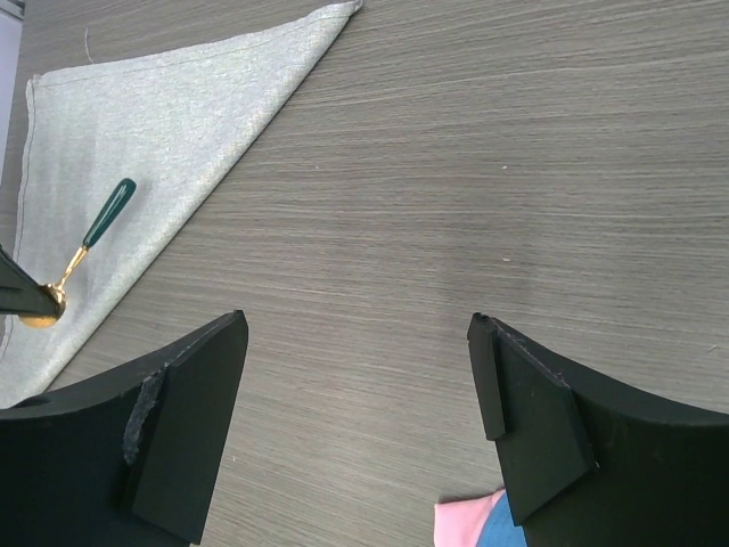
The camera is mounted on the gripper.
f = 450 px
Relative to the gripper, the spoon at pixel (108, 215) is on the left.
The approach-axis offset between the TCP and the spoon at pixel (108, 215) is 25.5 cm.
